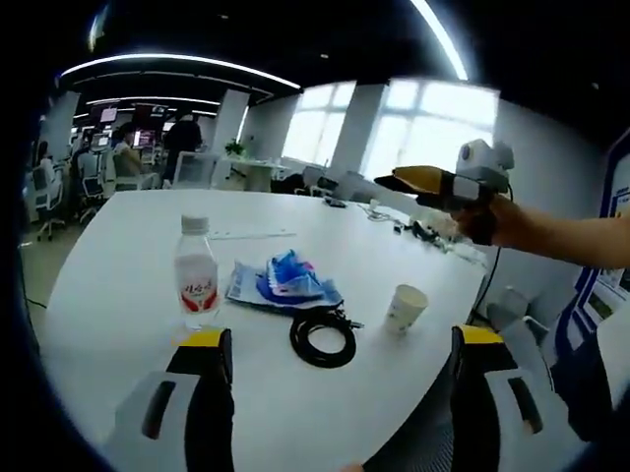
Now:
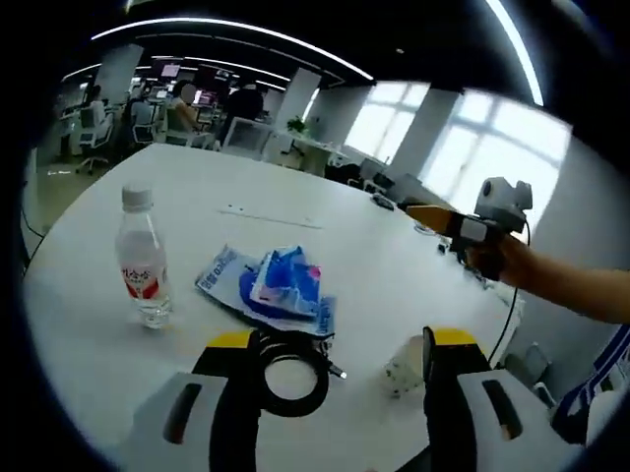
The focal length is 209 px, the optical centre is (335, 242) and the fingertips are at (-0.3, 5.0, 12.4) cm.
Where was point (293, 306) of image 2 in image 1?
[307, 290]
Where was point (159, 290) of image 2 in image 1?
[216, 299]
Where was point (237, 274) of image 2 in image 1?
[253, 282]
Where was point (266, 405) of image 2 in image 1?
[318, 362]
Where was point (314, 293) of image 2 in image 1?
[315, 280]
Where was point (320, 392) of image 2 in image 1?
[350, 345]
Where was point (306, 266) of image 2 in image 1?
[301, 264]
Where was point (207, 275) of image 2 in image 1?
[232, 287]
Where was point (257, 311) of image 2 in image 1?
[280, 302]
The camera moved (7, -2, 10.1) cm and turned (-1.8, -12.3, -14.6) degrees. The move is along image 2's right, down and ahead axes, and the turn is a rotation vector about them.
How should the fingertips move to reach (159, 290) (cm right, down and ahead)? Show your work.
Same point in image 1: (216, 299)
Lens distortion: too large to triangulate
Depth by eye ≈ 15.2 cm
Right of the camera ≈ -17.9 cm
Down from the camera ≈ 4.9 cm
From the fingertips = (right, down, depth) − fingertips = (-17.9, 4.9, 15.2) − (-0.3, 5.0, 12.4) = (-17.6, -0.1, 2.8) cm
Would the fingertips close on that exact spot? no
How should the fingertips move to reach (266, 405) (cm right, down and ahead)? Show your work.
Same point in image 1: (318, 362)
Lens distortion: too large to triangulate
Depth by eye ≈ 16.8 cm
Right of the camera ≈ -7.6 cm
Down from the camera ≈ 18.0 cm
From the fingertips = (right, down, depth) − fingertips = (-7.6, 18.0, 16.8) − (-0.3, 5.0, 12.4) = (-7.3, 13.0, 4.4) cm
Would the fingertips close on that exact spot? no
